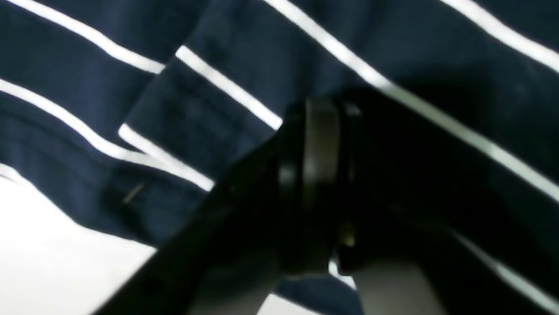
The depth of the point at [180, 0] is 13.7 centimeters.
The z-distance from the camera to the point at [257, 4] is 12.8 centimeters.
Looking through the camera, the point at [171, 58] is about 14.0 centimeters away.
In this photo, of the point at [324, 19] and the point at [35, 26], the one closer to the camera is the point at [324, 19].
In camera coordinates, the point at [226, 41] has a depth of 13.4 centimeters.
